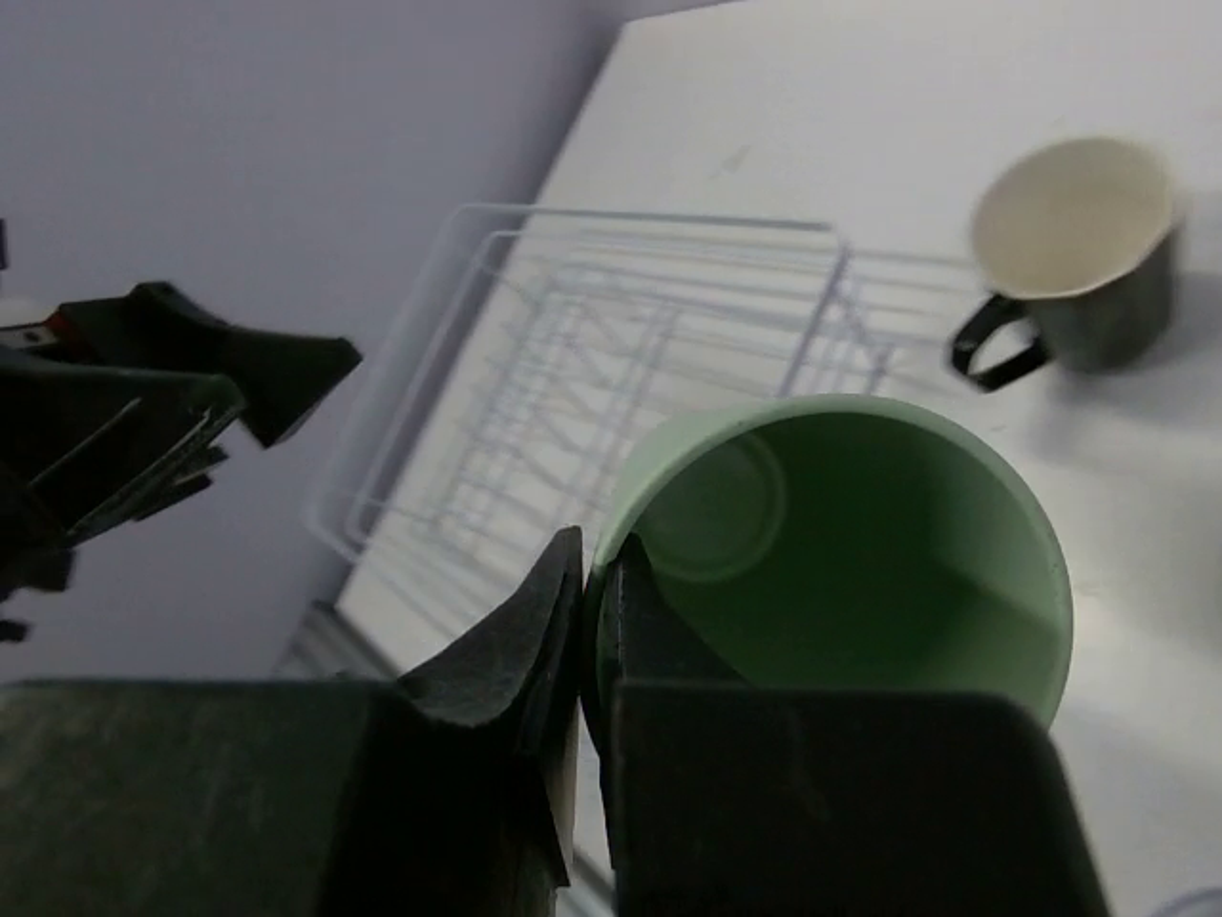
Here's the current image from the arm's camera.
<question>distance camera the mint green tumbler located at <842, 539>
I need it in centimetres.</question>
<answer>20 cm</answer>
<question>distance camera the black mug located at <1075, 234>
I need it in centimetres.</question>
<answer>33 cm</answer>
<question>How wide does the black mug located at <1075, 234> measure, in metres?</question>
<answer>0.08 m</answer>
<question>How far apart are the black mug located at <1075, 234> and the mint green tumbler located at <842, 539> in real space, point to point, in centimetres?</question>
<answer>23 cm</answer>
